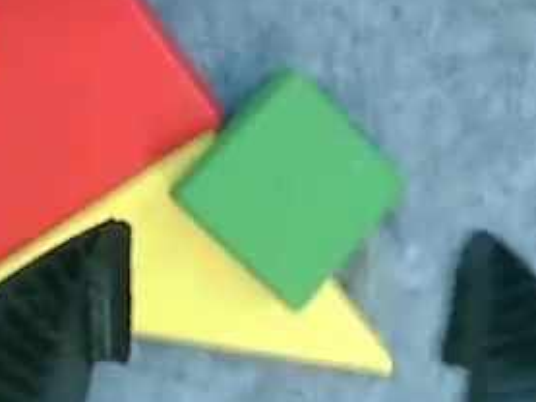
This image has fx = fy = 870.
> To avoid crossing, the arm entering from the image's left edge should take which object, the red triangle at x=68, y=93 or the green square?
the red triangle
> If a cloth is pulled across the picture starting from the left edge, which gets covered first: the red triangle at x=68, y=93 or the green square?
the red triangle
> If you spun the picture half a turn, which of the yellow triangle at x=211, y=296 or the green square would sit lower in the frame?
the green square
